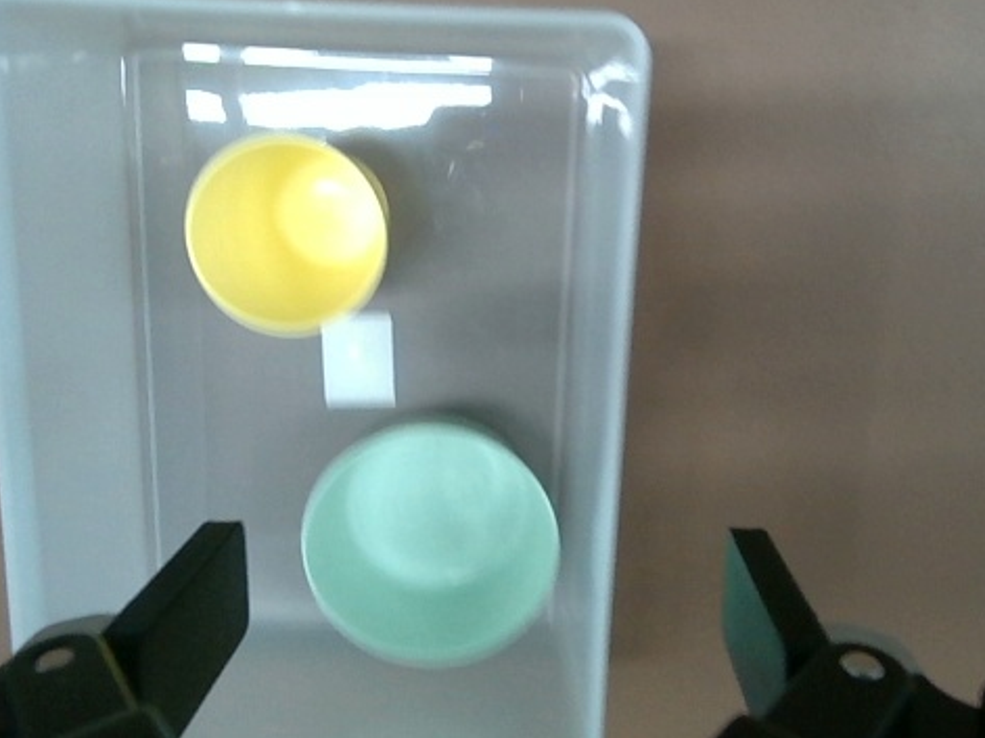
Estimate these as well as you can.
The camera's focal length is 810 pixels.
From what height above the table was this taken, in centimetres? 40.1
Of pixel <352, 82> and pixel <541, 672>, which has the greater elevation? pixel <541, 672>
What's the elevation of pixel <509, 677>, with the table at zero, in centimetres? 3.7
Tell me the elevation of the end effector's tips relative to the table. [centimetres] 25.0
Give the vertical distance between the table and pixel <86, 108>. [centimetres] 2.3
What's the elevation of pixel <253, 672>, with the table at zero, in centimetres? 3.5
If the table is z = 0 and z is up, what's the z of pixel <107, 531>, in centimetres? 2.7
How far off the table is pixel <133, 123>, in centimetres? 0.0
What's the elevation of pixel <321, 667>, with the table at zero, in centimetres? 3.1
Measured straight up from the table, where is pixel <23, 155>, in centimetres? 7.4
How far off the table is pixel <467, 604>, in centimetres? 1.6
